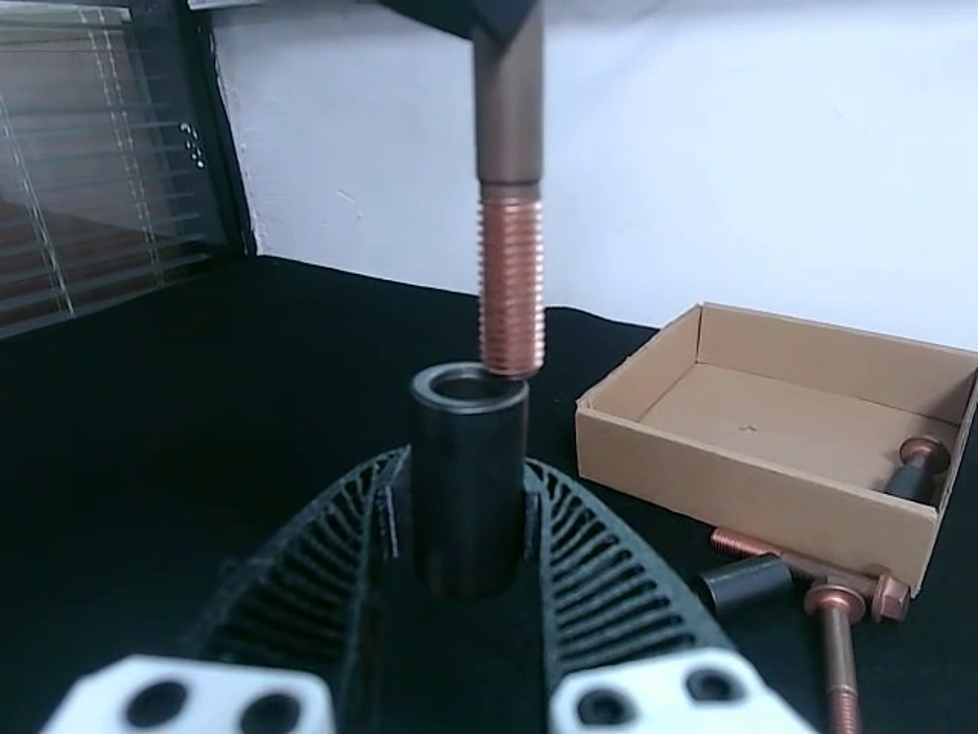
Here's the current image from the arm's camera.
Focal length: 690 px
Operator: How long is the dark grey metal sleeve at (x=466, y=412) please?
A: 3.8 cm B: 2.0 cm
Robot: A: 3.8 cm
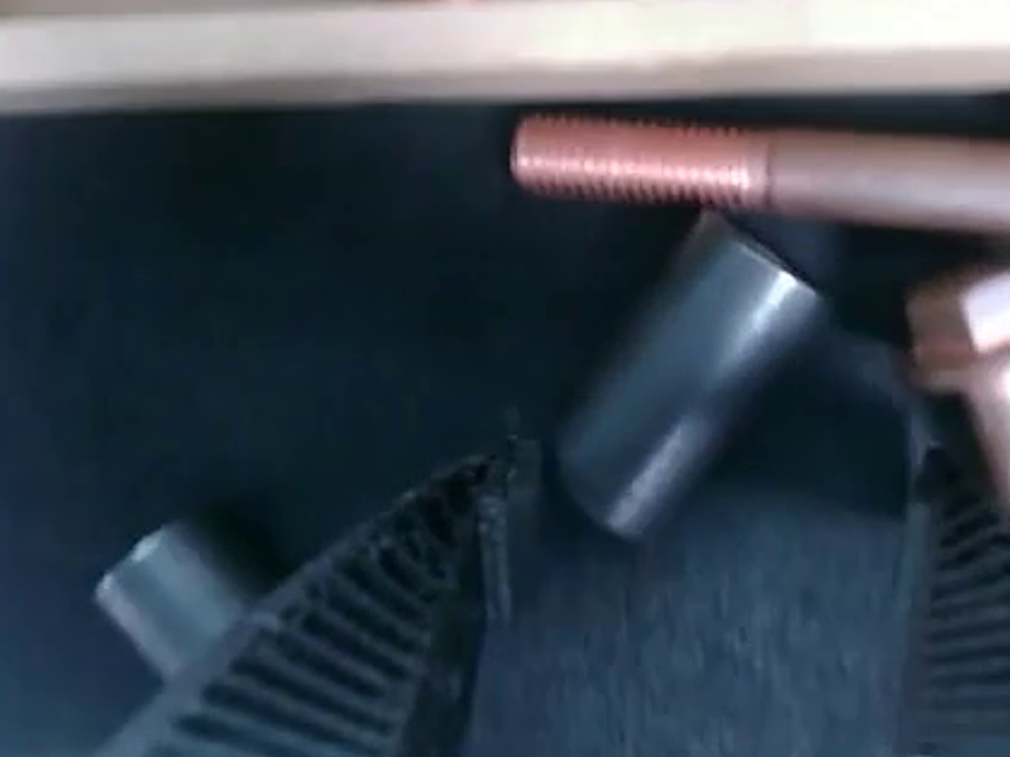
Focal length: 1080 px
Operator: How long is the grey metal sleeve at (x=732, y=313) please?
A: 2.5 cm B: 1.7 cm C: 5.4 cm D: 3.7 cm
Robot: D: 3.7 cm
